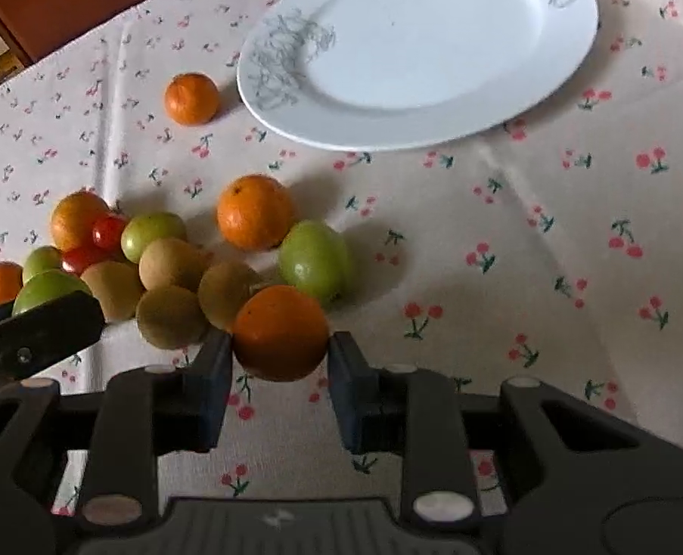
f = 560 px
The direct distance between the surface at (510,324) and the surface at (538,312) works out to 1.0 cm.
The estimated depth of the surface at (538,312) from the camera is 18.4 cm.
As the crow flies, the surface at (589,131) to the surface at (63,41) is 44.4 cm.
